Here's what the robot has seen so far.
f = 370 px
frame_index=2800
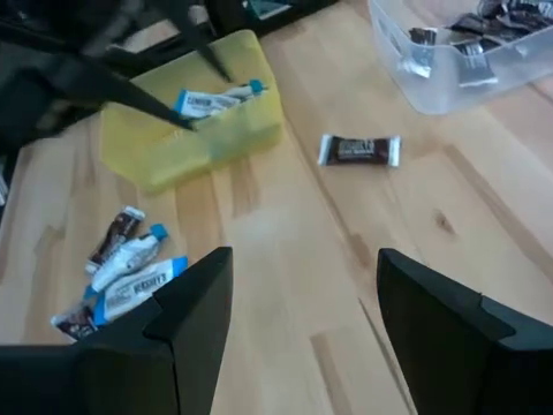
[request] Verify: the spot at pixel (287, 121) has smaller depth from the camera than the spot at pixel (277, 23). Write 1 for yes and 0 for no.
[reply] 1
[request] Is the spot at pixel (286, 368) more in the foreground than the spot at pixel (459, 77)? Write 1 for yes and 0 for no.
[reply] 1
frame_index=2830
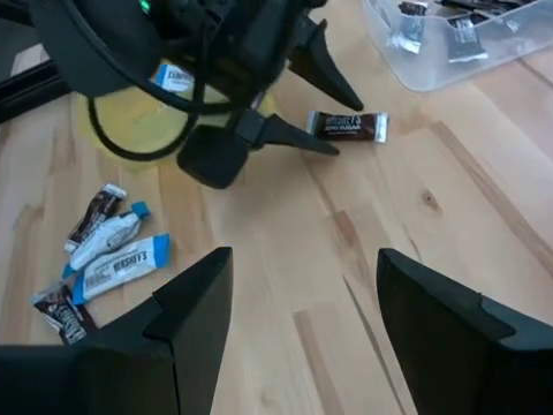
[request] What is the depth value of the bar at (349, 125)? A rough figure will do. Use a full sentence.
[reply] The z-distance from the camera to the bar at (349, 125) is 33 cm.
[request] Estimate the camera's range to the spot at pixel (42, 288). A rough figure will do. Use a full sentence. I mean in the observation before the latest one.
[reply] The camera is separated from the spot at pixel (42, 288) by 38 cm.
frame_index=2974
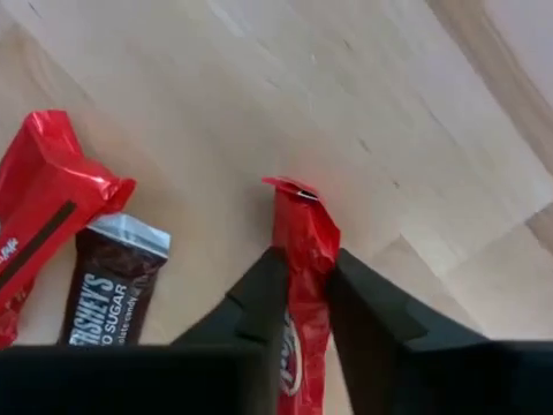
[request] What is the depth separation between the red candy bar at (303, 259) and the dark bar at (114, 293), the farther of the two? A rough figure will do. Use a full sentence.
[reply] The dark bar at (114, 293) is farther from the camera than the red candy bar at (303, 259) by 2 cm.
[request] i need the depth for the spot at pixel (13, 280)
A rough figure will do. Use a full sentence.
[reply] The spot at pixel (13, 280) is at a depth of 11 cm.
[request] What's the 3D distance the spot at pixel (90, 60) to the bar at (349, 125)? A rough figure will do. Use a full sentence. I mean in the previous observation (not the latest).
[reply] The distance from the spot at pixel (90, 60) to the bar at (349, 125) is 21 cm.
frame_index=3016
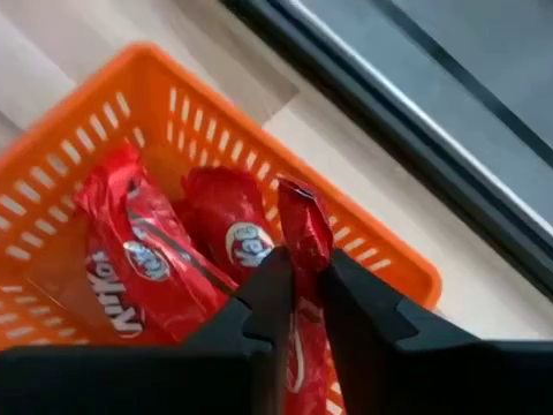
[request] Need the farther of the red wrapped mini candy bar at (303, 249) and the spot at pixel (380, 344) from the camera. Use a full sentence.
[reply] Between the red wrapped mini candy bar at (303, 249) and the spot at pixel (380, 344), the object deeper in the scene is the red wrapped mini candy bar at (303, 249).
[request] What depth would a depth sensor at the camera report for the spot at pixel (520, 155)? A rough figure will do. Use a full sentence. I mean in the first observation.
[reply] The range from the camera to the spot at pixel (520, 155) is 30 cm.
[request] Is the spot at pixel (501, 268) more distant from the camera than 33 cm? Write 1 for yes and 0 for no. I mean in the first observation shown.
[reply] 0
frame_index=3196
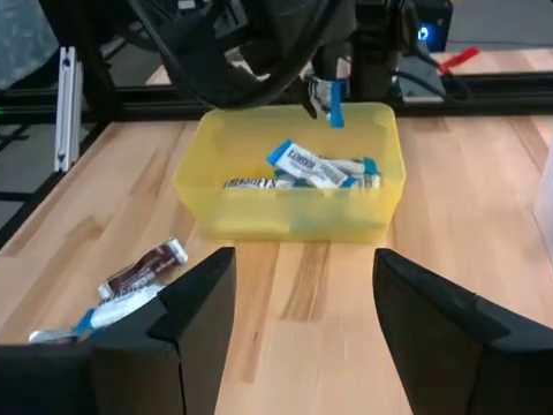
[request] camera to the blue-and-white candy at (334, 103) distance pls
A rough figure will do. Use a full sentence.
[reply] Judging by eye, the blue-and-white candy at (334, 103) is 31 cm from the camera.
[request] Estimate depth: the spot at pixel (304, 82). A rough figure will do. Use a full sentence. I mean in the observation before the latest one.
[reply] The estimated depth of the spot at pixel (304, 82) from the camera is 23 cm.
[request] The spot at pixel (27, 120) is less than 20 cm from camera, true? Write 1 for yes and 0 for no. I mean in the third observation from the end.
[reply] 1
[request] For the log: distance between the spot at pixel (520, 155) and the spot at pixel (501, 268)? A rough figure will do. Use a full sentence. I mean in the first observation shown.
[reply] From the spot at pixel (520, 155) to the spot at pixel (501, 268) it is 10 cm.
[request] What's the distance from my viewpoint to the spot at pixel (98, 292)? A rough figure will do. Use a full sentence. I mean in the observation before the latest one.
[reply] From the lens, the spot at pixel (98, 292) is about 15 cm away.
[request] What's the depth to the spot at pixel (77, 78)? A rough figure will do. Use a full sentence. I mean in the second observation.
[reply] From where the picture was taken, the spot at pixel (77, 78) is about 20 cm away.
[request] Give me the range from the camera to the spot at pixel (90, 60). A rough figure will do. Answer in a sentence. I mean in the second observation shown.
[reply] The distance between the camera and the spot at pixel (90, 60) comes out to 20 cm.
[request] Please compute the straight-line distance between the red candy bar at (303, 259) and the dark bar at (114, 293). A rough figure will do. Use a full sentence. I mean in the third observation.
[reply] The red candy bar at (303, 259) and the dark bar at (114, 293) sit about 6 cm from each other.
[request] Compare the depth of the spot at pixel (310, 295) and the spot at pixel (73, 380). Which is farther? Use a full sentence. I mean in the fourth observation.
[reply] Depth comparison of the spot at pixel (310, 295) and the spot at pixel (73, 380): the farther is the spot at pixel (310, 295).
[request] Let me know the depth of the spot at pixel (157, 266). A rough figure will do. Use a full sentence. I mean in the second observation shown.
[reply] Seen from the camera, the spot at pixel (157, 266) lies at a depth of 31 cm.
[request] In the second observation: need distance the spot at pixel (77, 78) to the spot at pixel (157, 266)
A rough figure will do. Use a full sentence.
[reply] Measured point to point, the spot at pixel (77, 78) and the spot at pixel (157, 266) are 16 cm apart.
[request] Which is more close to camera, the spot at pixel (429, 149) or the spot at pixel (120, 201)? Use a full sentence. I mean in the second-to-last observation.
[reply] Comparing how far the spot at pixel (429, 149) and the spot at pixel (120, 201) are from the camera, the nearer is the spot at pixel (120, 201).
